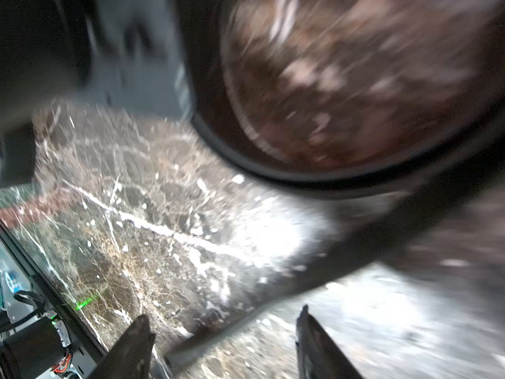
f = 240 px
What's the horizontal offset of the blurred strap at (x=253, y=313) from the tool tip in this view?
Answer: Right: 1.9 cm.
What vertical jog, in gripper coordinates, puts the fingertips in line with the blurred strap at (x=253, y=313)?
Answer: Down: 5.1 cm.
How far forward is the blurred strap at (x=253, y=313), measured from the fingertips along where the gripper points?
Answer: 4.4 cm.
